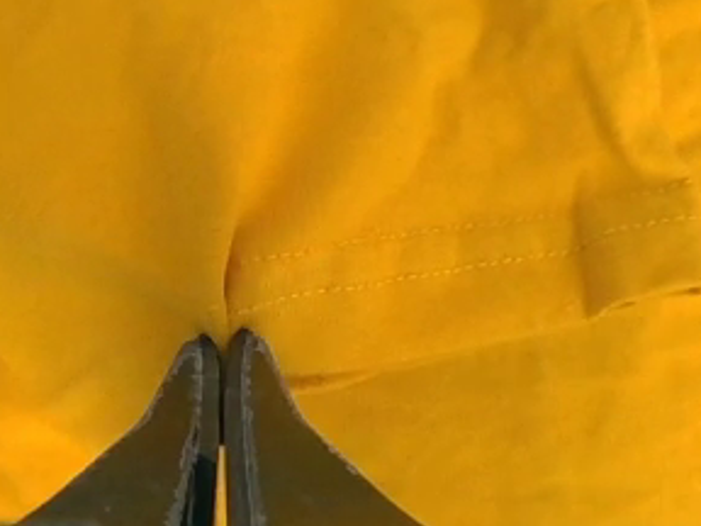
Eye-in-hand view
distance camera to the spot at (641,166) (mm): 202
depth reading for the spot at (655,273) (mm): 203
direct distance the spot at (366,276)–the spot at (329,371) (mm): 21
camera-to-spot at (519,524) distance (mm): 227
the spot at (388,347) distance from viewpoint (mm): 202
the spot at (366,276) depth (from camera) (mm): 198
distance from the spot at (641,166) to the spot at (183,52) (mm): 96
